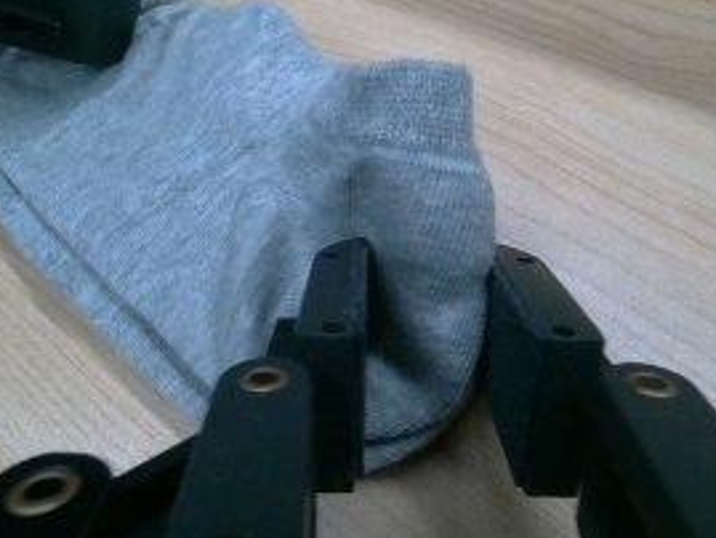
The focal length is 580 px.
(1) How far into the scene is pixel <107, 440>, counting from the camera? Answer in a sentence.
Solution: In camera coordinates, pixel <107, 440> has a depth of 4.5 in.
(2) From the camera, how far is pixel <312, 462>? Answer in a sentence.
Solution: Pixel <312, 462> sits 2.4 in from the camera.
(3) Say whether pixel <248, 366> is located less than 6 in from the camera that shot this.
Solution: Yes
(4) Distance of pixel <501, 379> from the lens? Answer in a sentence.
Solution: Pixel <501, 379> appears at a camera distance of 3.3 in.
